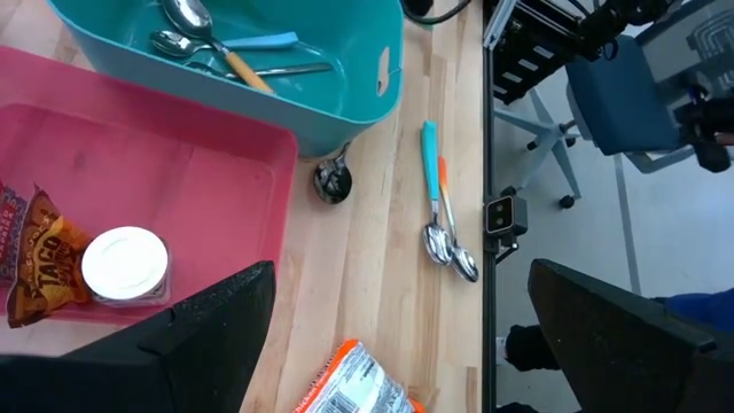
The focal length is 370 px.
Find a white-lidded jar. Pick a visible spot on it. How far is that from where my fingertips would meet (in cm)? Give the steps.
Where the fingertips would meet: at (404, 275), depth ≈ 11.0 cm
White-lidded jar: at (126, 259), depth ≈ 21.9 cm
Ahead = object depth − fingertip depth = 21.9 − 11.0 = 10.9 cm
Right of the fingertips ≈ -15.5 cm
Down from the fingertips ≈ 1.1 cm
Total distance = √(ahead² + right² + down²) = √(10.9² + (-15.5)² + 1.1²) = 19.0 cm
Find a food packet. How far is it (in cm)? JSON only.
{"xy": [352, 388], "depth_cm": 32.7}
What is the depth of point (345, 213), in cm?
41.7
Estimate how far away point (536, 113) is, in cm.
180.4
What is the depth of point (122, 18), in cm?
35.2
